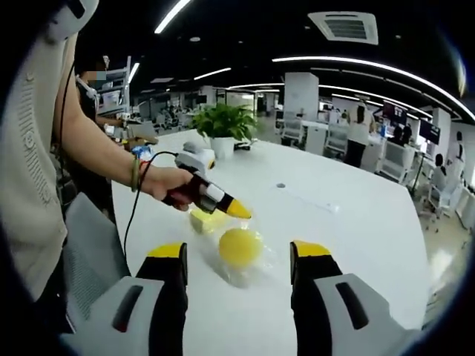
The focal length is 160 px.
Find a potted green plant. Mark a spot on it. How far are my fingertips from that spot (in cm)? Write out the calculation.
Where the fingertips would meet: pixel (251, 239), depth ≈ 12.8 cm
Potted green plant: pixel (223, 122), depth ≈ 81.4 cm
Ahead = object depth - fingertip depth = 81.4 - 12.8 = 68.6 cm
Right of the fingertips ≈ -9.0 cm
Down from the fingertips ≈ -34.1 cm
Straight-line distance = √(ahead² + right² + down²) = √(68.6² + (-9.0)² + (-34.1)²) = 77.1 cm
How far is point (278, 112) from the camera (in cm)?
502.9
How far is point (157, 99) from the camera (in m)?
4.90
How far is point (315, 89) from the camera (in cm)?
444.8
